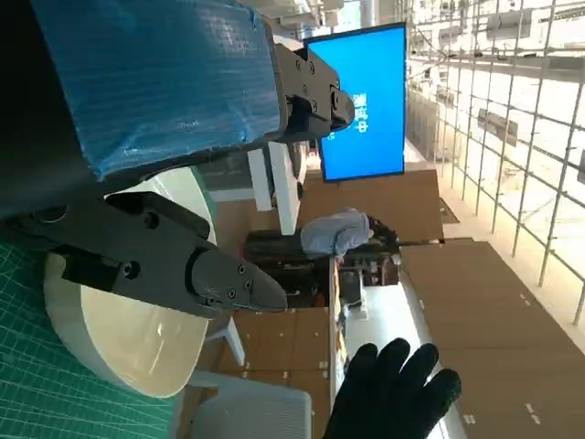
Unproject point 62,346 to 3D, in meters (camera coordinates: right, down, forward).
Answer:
(-0.178, 0.097, 0.276)

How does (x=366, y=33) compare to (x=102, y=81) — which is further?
(x=366, y=33)

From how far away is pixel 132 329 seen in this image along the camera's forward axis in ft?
1.198

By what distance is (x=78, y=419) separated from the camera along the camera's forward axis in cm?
28.3

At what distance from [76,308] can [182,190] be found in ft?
0.684

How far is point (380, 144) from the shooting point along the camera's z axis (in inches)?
57.36

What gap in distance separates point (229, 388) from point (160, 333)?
0.817 m

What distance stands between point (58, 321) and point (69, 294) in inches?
0.85

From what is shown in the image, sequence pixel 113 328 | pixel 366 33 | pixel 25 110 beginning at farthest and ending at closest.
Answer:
1. pixel 366 33
2. pixel 113 328
3. pixel 25 110

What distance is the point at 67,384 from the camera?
0.908ft

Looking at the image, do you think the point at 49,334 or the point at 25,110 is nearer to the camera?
the point at 25,110

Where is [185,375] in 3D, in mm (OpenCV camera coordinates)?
(-112, 162, 377)

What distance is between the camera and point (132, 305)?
1.214ft

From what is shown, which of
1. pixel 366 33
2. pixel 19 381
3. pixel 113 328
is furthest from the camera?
pixel 366 33

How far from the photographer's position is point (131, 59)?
2.10 inches

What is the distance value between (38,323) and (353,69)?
1233 millimetres

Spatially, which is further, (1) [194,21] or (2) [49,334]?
(2) [49,334]

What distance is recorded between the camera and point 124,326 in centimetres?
35.4

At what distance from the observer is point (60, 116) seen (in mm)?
49

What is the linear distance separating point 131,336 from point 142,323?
23 millimetres

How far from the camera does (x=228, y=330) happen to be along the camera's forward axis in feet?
3.529

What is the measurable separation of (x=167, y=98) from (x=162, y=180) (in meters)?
0.375

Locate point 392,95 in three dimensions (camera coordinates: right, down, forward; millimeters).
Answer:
(375, -468, 1323)
